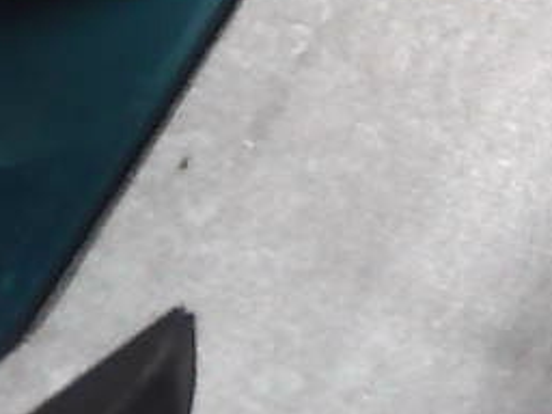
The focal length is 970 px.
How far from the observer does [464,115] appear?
0.821 ft

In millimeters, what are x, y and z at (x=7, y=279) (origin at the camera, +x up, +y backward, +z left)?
(-17, -244, 63)

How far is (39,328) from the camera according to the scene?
0.25m

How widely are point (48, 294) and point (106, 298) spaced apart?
0.045 ft

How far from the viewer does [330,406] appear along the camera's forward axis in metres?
0.23

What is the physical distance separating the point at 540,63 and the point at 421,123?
3.6 cm

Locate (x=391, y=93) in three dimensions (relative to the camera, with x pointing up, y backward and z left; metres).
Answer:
(0.030, -0.255, -0.030)

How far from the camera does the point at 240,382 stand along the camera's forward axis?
237 mm

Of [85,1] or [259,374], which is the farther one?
[85,1]

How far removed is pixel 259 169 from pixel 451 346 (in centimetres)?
6.6

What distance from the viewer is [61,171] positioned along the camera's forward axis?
25.3 cm

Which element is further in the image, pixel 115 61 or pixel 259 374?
pixel 115 61

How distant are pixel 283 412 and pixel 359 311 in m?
0.03

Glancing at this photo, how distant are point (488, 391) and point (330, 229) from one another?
0.177 ft

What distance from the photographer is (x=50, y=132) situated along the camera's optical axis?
0.26 m

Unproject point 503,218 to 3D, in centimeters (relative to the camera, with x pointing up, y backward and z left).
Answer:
(-0.3, -24.1, -5.7)

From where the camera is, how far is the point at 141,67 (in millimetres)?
261

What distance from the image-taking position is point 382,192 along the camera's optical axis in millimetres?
247

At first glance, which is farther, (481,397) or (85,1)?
(85,1)

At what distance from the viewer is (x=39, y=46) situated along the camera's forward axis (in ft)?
0.88

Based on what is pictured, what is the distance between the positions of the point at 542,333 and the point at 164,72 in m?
0.12
